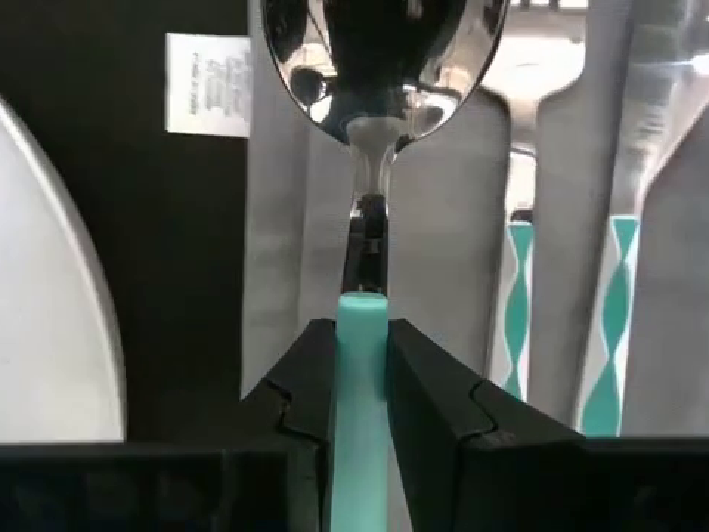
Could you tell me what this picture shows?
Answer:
A dark gripper holds a shiny spoon with a mint-green handle above a grey cloth where a fork and a knife lie, with part of a white plate on a black surface to the left.
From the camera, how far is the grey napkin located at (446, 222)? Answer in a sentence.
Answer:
I'd say 0.123 metres.
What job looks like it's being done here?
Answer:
It looks like a place setting is being laid out or cleared away.
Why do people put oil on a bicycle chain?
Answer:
Oil reduces friction and helps keep the chain from rusting and wearing out.
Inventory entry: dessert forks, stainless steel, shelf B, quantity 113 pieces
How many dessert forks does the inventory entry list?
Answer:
The entry lists 113 pieces.
